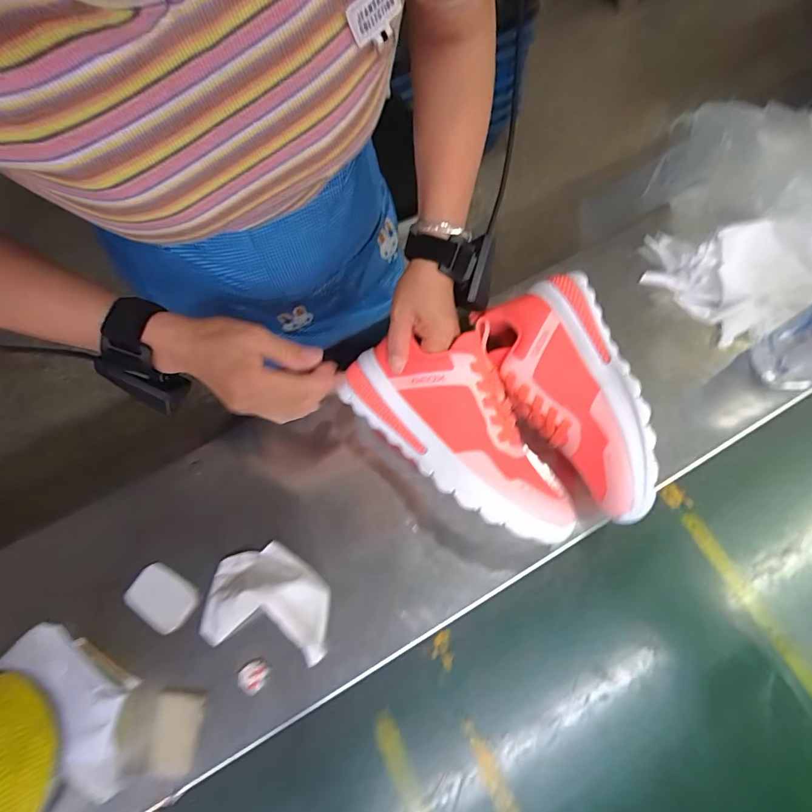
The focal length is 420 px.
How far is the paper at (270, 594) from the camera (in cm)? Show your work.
Opposite edges: (205, 603), (330, 603)
Physical size ≈ 11.0 cm
Size in the image = 330 - 205 = 125 px
Distance = focal length × physical size / size in the image = 420 × 11.0 / 125 = 37.0 cm
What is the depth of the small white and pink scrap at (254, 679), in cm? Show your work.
Opposite edges: (240, 689), (266, 663)
Physical size ≈ 3.2 cm
Size in the image = √((266 - 240)² + (689 - 663)²) = 37 px
Distance = focal length × physical size / size in the image = 420 × 3.2 / 37 = 36.3 cm
